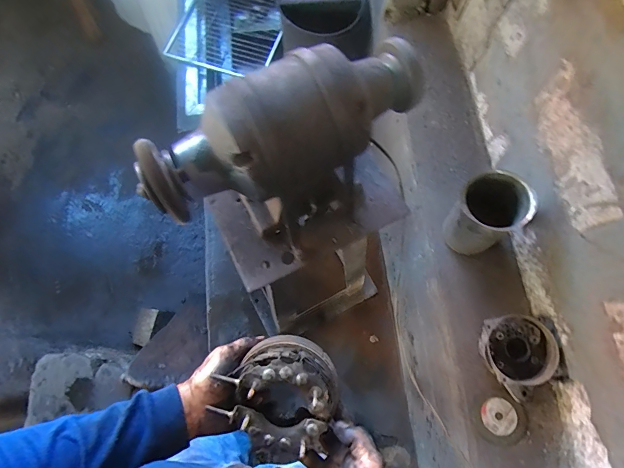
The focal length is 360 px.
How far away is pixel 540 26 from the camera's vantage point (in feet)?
2.28

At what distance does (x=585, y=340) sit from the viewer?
652mm

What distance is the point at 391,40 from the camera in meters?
0.51

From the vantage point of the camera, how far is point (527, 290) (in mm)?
799

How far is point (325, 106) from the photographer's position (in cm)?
42.9

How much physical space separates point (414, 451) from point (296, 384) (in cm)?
100.1

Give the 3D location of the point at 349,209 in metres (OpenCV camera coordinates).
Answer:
(0.062, -0.039, 0.585)

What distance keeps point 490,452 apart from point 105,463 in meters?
0.71

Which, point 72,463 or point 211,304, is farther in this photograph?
point 211,304

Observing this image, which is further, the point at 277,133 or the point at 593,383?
the point at 593,383

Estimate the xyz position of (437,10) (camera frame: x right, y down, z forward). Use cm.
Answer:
(37.1, -65.8, 105.8)

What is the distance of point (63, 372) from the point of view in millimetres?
1226

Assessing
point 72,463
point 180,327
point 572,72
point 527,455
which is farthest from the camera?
point 180,327

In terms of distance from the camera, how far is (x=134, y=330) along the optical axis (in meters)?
2.01

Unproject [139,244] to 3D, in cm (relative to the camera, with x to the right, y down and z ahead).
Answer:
(-104.4, 6.3, 217.7)

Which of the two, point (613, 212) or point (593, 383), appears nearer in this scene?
point (613, 212)

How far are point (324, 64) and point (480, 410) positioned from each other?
0.73 meters

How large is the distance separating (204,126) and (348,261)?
57.5cm

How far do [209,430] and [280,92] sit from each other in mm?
403

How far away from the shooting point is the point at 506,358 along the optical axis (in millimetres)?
742

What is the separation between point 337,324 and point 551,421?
2.309 feet

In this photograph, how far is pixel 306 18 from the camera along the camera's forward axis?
49.08 inches

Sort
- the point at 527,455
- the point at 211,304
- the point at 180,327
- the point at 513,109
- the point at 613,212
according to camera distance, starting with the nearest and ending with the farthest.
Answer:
the point at 613,212 < the point at 527,455 < the point at 513,109 < the point at 211,304 < the point at 180,327
